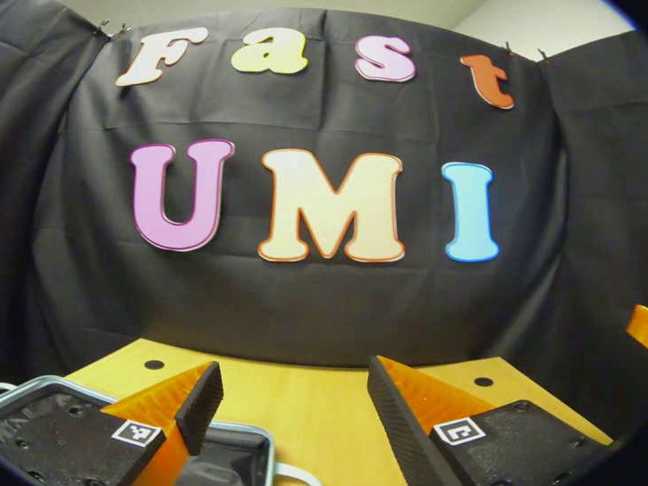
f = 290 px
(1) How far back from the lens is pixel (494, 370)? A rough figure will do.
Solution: 56 cm
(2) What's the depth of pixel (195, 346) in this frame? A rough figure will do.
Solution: 66 cm
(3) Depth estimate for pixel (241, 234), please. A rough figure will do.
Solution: 62 cm
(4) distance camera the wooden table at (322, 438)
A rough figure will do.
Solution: 36 cm
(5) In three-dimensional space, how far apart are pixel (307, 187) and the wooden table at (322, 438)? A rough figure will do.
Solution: 56 cm
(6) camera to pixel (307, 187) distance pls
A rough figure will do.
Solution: 62 cm
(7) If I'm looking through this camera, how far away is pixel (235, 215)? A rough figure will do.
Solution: 62 cm
